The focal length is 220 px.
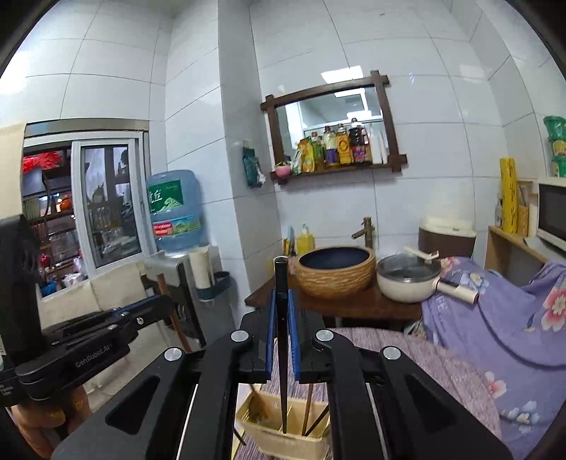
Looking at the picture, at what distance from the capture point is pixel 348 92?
976 millimetres

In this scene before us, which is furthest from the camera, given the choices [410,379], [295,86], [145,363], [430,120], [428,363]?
[295,86]

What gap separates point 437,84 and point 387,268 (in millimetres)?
1050

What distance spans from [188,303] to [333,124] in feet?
3.899

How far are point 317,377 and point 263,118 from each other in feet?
4.556

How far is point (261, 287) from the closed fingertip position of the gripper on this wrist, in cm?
103.8

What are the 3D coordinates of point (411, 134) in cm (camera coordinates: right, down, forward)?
(66.9, -54.0, 89.2)

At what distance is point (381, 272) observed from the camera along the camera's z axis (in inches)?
30.61

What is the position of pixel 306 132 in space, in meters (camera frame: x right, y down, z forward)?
(0.139, -0.612, 1.153)

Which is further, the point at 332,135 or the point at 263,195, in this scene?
the point at 263,195

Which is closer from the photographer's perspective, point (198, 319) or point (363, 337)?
point (363, 337)

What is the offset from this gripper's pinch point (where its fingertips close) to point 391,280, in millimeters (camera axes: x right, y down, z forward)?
(395, 117, 589)

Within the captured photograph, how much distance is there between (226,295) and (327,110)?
3.864 ft

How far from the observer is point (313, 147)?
1.067 metres

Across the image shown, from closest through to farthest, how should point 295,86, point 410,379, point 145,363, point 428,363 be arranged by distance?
point 410,379
point 428,363
point 145,363
point 295,86

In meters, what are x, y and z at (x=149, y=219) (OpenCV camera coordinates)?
(-0.762, -0.106, 1.069)

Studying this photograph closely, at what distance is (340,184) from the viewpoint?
113.8 centimetres

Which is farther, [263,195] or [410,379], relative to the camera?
[263,195]

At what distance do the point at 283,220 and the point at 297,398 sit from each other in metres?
1.051

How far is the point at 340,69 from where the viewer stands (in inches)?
37.07

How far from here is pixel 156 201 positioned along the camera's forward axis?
0.868 metres

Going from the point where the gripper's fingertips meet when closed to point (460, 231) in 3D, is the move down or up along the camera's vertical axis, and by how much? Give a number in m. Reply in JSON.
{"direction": "up", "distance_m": 0.064}

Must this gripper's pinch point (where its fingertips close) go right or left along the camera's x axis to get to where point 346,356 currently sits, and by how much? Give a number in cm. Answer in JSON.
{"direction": "right", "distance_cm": 2.1}

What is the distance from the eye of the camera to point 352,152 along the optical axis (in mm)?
971

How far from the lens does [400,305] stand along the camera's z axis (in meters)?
0.720

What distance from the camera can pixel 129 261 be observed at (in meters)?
0.954

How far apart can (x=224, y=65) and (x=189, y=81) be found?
246 millimetres
